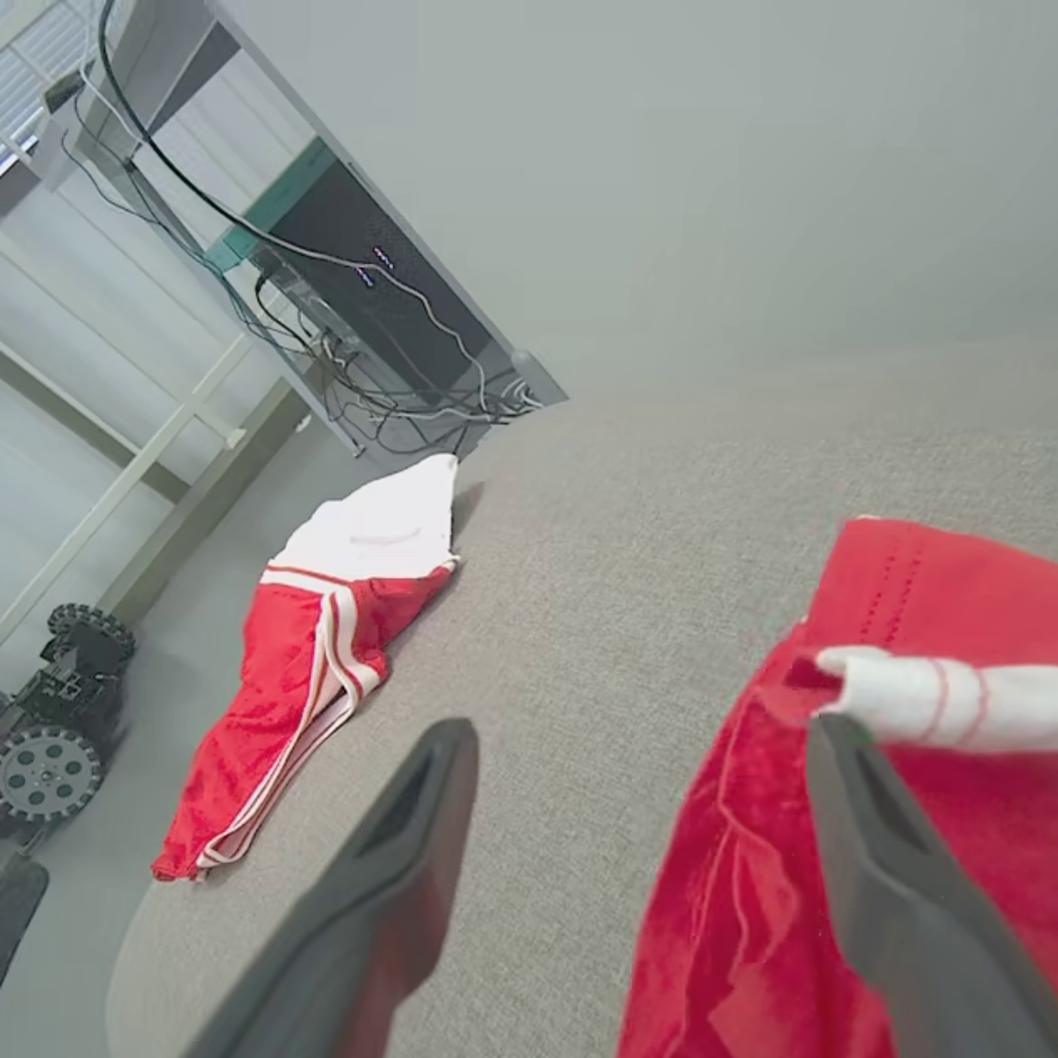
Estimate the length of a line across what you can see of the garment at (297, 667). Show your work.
Real size ≈ 28.0 cm
Edge pixels: (164, 880), (429, 458)
Apparent size = √((429 - 164)² + (880 - 458)²) = 498 px
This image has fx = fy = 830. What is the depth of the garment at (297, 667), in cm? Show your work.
Depth = focal length × real size / apparent size = 830 × 28.0 / 498 = 46.7 cm
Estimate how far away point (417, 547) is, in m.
0.479
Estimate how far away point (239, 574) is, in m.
2.019
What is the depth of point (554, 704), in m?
0.336
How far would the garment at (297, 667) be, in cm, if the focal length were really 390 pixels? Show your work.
Depth = focal length × real size / apparent size = 390 × 28.0 / 498 = 21.9 cm
